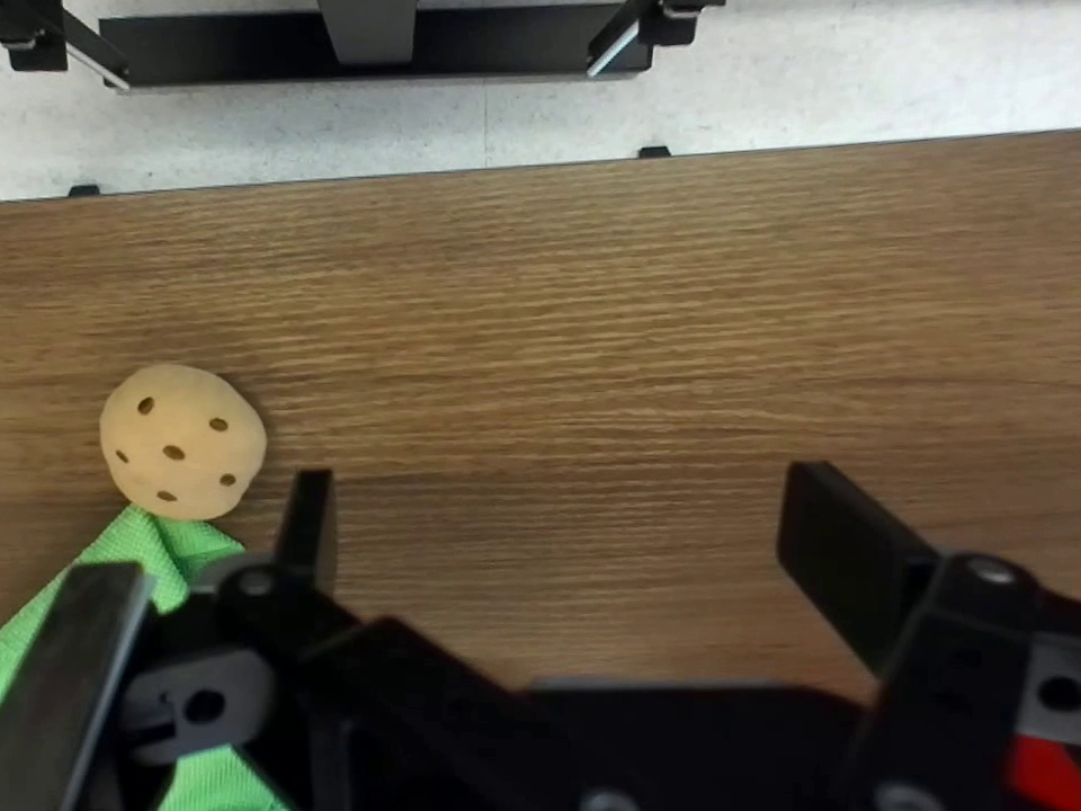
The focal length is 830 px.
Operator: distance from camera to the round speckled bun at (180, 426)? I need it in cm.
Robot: 28.3 cm
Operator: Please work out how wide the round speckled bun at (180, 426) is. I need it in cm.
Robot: 5.7 cm
